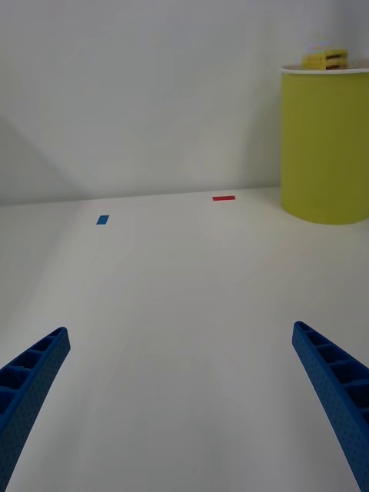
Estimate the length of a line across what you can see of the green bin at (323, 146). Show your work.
Real span: about 27.5 cm
Opposite edges: (324, 49), (324, 224)
Span in pixels = 224 - 49 = 175 px
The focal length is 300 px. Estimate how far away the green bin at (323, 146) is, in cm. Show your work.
Distance from the camera = focal length * real span / span in pixels = 300 * 27.5 / 175 = 47.1 cm
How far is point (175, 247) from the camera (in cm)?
48.6
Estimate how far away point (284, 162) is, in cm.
51.4
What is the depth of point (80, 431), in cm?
25.4
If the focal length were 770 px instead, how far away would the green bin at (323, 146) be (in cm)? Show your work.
Distance from the camera = focal length * real span / span in pixels = 770 * 27.5 / 175 = 121.0 cm
